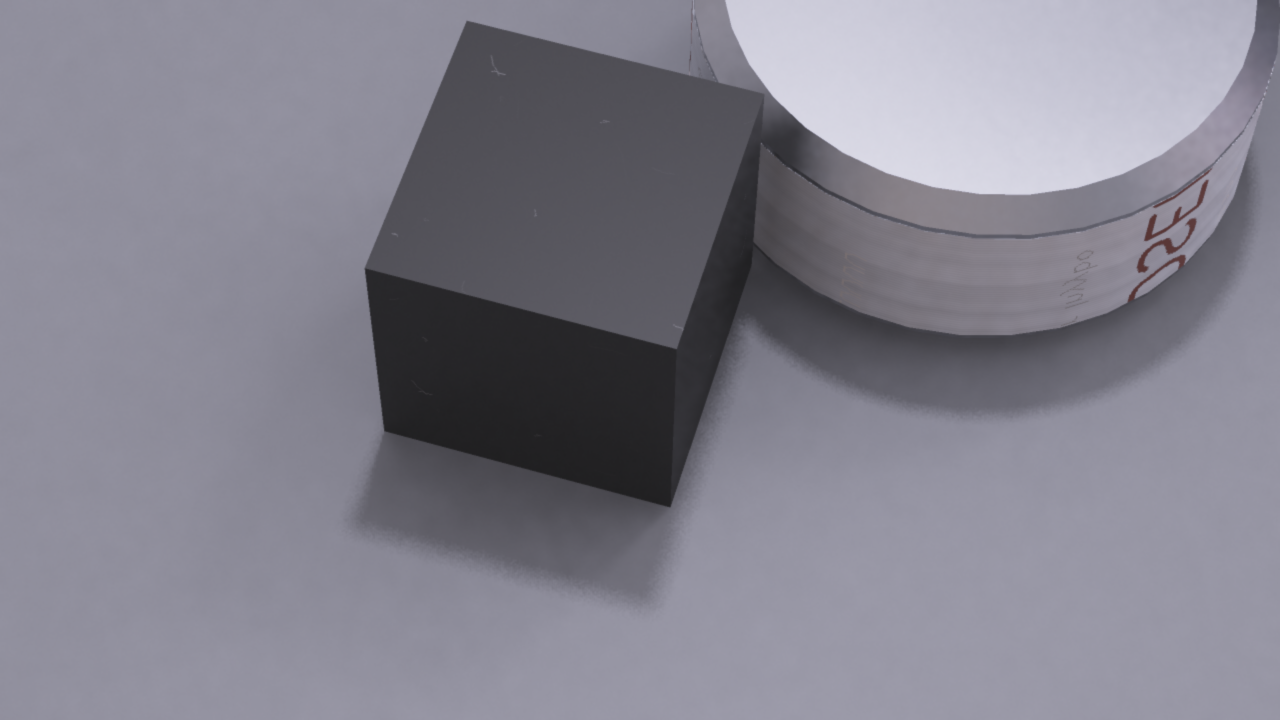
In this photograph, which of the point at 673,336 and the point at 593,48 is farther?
the point at 593,48

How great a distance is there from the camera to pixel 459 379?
42.7 centimetres

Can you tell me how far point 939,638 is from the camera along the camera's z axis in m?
0.429

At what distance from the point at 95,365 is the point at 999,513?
0.434 ft

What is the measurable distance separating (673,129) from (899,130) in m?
0.033

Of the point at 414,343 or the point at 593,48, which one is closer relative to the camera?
the point at 414,343

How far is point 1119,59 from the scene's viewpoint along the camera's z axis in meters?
0.438

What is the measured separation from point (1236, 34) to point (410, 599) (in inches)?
5.57

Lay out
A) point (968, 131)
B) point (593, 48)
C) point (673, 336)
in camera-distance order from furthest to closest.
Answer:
point (593, 48)
point (968, 131)
point (673, 336)

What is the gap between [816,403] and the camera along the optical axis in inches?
17.67

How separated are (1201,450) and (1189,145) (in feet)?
0.148

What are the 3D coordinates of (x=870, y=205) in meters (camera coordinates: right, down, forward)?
(0.032, -0.021, 0.429)

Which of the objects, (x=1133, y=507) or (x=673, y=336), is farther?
(x=1133, y=507)

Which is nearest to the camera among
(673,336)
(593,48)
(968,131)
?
(673,336)

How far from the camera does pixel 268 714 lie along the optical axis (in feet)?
1.386

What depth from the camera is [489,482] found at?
44.2cm

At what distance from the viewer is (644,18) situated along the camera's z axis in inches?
19.10

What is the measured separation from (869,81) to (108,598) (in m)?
0.129

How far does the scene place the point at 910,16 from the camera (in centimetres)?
44.2

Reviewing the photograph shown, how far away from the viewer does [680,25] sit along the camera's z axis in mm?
484

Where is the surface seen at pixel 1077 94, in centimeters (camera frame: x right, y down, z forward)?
(6.1, -3.7, 43.5)

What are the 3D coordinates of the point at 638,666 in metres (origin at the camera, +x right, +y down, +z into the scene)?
(0.000, 0.042, 0.427)

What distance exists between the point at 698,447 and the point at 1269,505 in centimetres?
8.2
